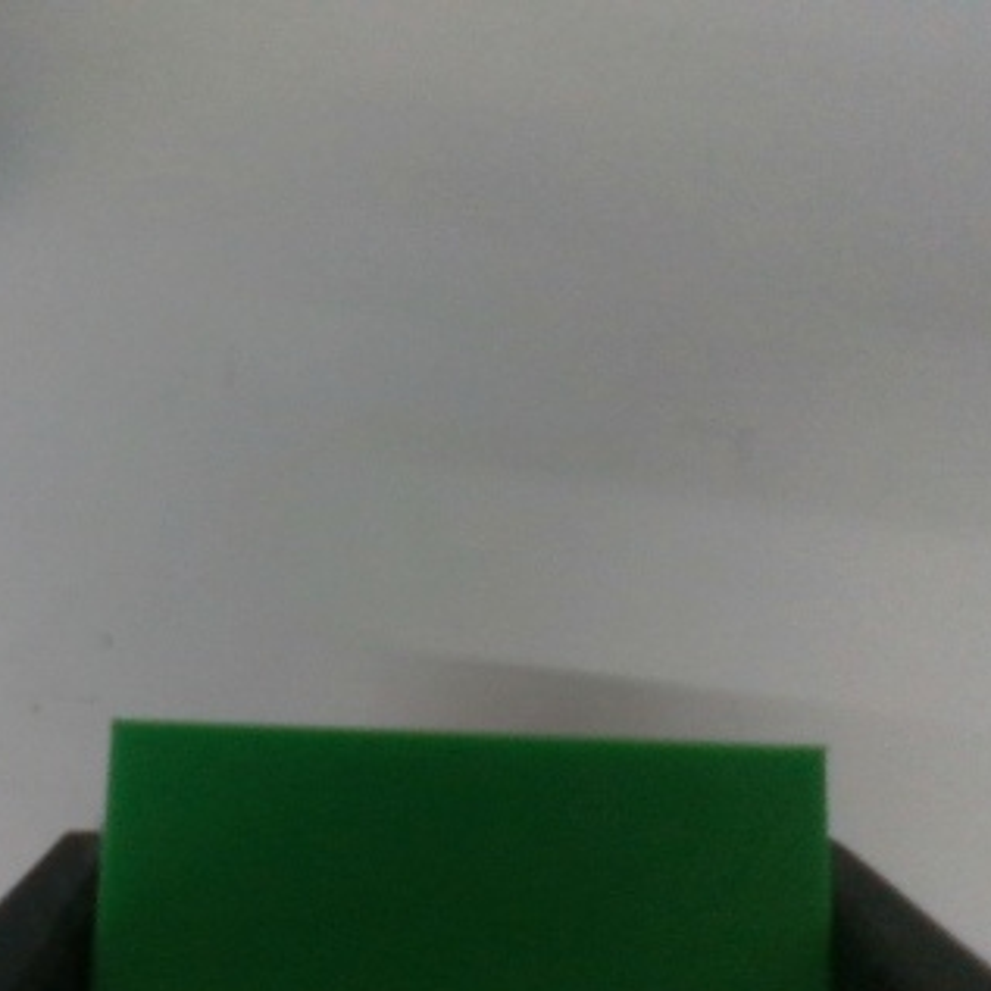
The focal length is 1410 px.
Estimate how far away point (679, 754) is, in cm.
9.9
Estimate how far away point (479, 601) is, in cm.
29.8
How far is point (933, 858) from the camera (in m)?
0.286
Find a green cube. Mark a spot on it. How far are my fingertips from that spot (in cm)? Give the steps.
Where the fingertips would meet: at (426, 951), depth ≈ 11.9 cm
Green cube: at (445, 926), depth ≈ 9.4 cm
Forward = object depth - fingertip depth = 9.4 - 11.9 = -2.5 cm
Right of the fingertips ≈ 0.0 cm
Down from the fingertips ≈ -0.8 cm
Distance = √(forward² + right² + down²) = √((-2.5)² + 0.0² + (-0.8)²) = 2.6 cm
